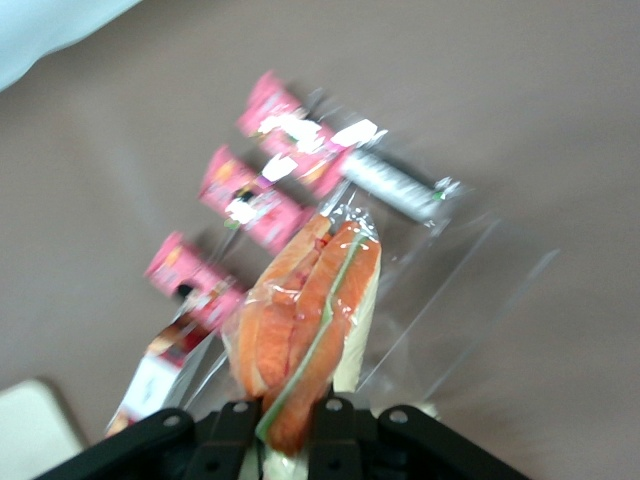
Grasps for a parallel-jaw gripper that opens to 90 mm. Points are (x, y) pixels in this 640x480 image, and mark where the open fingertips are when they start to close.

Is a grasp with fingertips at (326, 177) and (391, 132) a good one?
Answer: Yes

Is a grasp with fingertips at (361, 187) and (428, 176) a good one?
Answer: No

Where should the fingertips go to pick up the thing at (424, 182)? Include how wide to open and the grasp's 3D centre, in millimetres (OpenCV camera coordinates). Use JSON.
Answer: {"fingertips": [[377, 210], [412, 152]], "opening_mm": 53, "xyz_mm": [56, -46, 309]}

